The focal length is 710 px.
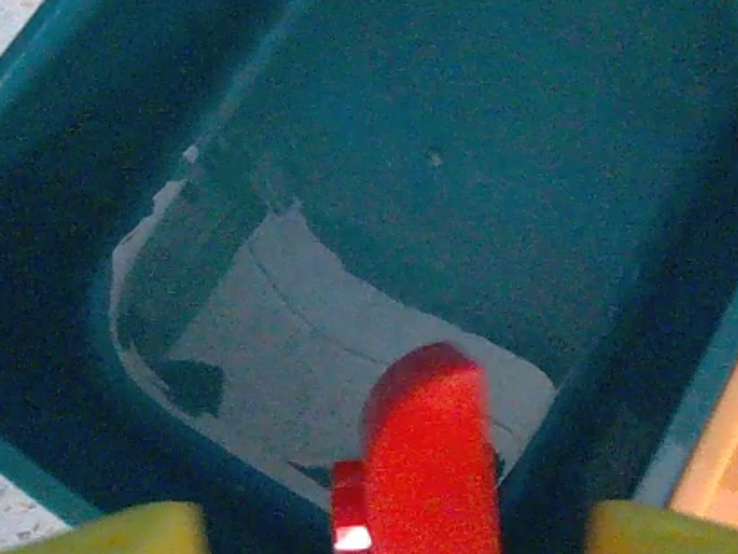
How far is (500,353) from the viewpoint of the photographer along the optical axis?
19.4 cm

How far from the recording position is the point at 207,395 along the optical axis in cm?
19.8

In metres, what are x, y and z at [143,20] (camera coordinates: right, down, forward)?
(-0.059, -0.067, 0.186)

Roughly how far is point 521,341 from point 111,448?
10.9cm

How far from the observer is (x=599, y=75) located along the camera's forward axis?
21.5cm

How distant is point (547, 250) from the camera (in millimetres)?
201

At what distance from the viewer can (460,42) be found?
0.730 ft

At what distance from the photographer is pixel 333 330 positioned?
201mm

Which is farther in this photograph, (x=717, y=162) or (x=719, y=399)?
(x=717, y=162)

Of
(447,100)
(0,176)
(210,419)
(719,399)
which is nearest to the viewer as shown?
(719,399)

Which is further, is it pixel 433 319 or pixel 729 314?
pixel 433 319

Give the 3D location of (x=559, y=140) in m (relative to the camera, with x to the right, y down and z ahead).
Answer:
(0.057, -0.041, 0.210)

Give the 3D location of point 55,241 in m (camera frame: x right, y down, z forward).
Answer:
(-0.084, -0.009, 0.190)

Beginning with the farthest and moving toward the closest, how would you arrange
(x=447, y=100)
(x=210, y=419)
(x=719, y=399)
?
1. (x=447, y=100)
2. (x=210, y=419)
3. (x=719, y=399)

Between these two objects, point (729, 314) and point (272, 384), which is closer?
point (729, 314)

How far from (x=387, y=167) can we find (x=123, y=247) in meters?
0.08

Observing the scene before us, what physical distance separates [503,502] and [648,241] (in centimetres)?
8.3

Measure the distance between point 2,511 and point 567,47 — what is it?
214 millimetres

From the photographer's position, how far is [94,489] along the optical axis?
0.14 m

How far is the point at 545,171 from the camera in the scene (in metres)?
0.21

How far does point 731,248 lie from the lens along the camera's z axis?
0.15 m

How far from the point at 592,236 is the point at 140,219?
0.13 meters
